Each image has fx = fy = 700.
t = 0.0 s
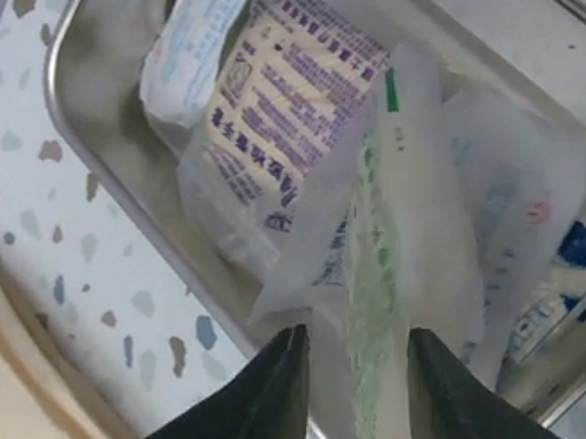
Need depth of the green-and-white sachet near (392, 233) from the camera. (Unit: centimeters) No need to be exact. I'd say 17 cm.
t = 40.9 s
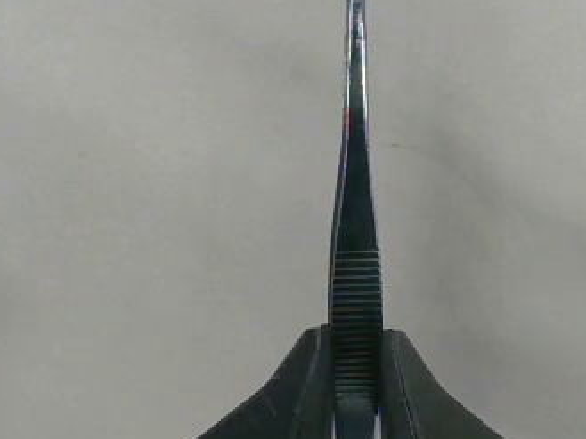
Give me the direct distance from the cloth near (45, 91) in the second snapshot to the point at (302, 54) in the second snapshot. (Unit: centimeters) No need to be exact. Roughly 8 cm in a straight line.
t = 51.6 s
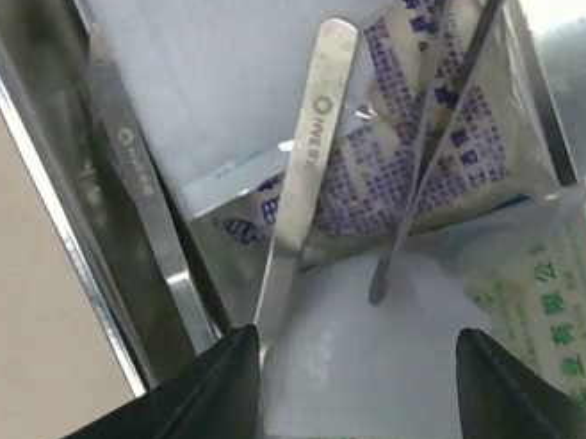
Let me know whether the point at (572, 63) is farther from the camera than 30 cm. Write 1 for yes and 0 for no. 0
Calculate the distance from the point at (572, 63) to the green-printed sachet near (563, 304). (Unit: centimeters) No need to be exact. Just about 7 cm.
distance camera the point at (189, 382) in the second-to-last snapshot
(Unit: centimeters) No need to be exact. 21 cm, roughly.
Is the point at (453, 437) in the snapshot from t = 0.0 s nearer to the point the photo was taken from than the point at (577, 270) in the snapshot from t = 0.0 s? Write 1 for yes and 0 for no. 1
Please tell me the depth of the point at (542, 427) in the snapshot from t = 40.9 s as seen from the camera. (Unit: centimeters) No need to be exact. 19 cm from the camera.
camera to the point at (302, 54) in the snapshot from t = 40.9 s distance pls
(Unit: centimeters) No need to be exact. Roughly 19 cm.
